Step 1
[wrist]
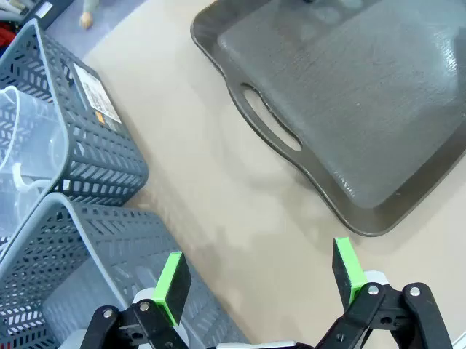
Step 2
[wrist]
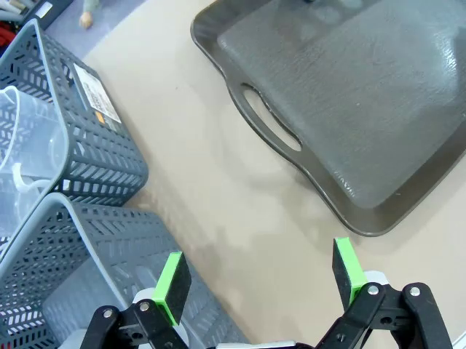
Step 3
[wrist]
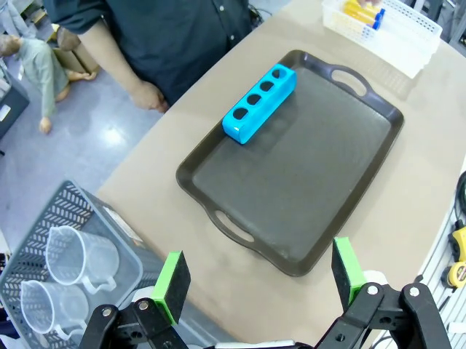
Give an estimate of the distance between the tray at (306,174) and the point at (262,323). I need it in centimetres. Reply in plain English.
About 26.9 centimetres, straight-line.

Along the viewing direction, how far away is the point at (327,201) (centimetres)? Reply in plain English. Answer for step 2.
20.4 centimetres.

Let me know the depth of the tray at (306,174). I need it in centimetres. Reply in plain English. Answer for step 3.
Maybe 45.9 centimetres.

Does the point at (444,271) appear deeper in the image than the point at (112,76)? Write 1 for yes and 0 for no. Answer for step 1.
0

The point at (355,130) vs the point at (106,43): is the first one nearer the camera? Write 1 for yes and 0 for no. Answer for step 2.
1

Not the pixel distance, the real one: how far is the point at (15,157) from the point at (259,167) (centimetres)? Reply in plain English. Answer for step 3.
That's roughly 233.8 centimetres.

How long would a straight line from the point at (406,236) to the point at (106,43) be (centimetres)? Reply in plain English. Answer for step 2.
Roughly 44.4 centimetres.

